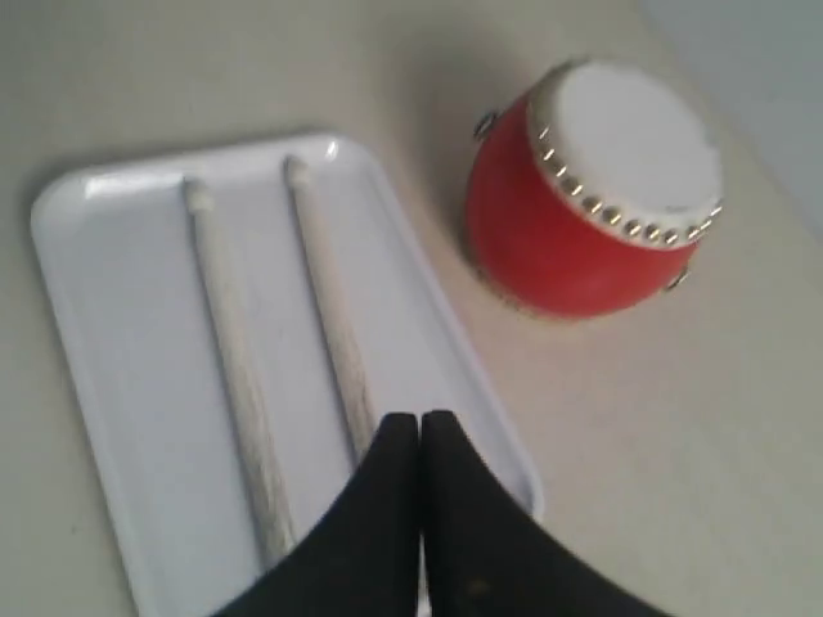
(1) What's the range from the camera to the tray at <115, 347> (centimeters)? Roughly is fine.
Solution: 30 cm
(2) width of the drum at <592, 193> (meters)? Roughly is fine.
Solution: 0.13 m
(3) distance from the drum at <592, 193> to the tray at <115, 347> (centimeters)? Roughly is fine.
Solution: 24 cm
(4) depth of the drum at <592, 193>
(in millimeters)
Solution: 305 mm
